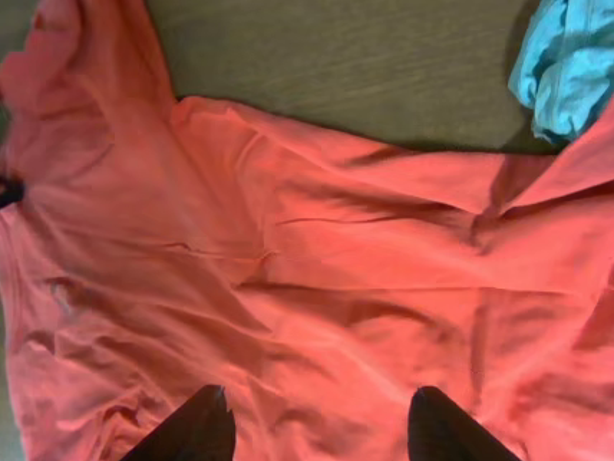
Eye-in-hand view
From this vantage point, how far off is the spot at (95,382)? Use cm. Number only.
46.0
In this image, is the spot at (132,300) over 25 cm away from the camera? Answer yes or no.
Yes.
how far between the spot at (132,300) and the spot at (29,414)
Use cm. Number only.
17.5
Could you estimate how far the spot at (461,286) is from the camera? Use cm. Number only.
34.5
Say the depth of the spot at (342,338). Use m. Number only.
0.384
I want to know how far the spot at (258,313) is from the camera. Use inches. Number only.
16.0
